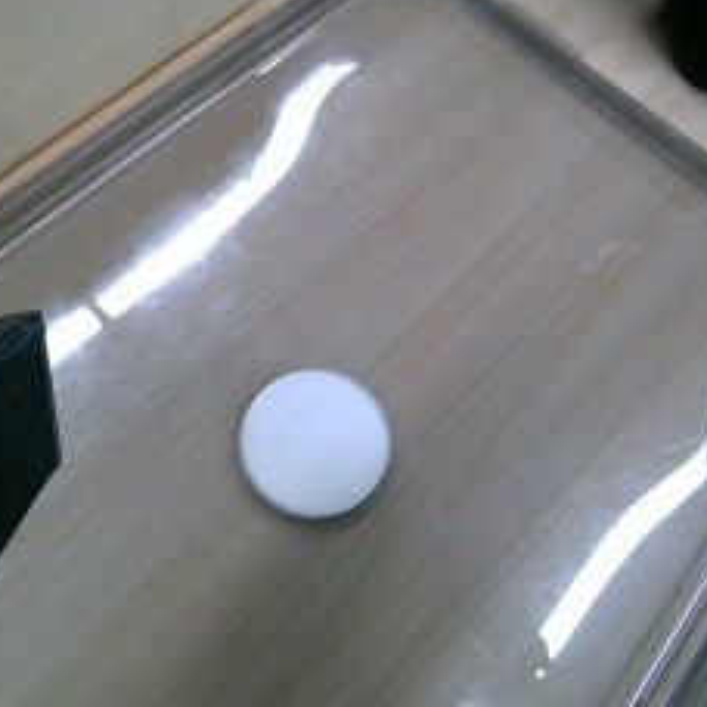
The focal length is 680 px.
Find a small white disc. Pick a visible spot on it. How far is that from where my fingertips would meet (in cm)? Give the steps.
Where the fingertips would meet: pixel (397, 347), depth ~ 11.2 cm
Small white disc: pixel (317, 438), depth ~ 16.1 cm
Ahead = object depth - fingertip depth = 16.1 - 11.2 = 4.9 cm
Right of the fingertips ~ -1.5 cm
Down from the fingertips ~ 2.3 cm
Total distance = sqrt(ahead**2 + right**2 + down**2) = sqrt(4.9**2 + (-1.5)**2 + 2.3**2) = 5.6 cm
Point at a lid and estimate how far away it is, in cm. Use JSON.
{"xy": [389, 206], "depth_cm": 19.3}
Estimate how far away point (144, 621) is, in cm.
14.6
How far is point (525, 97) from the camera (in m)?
0.214
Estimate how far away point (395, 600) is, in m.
0.154
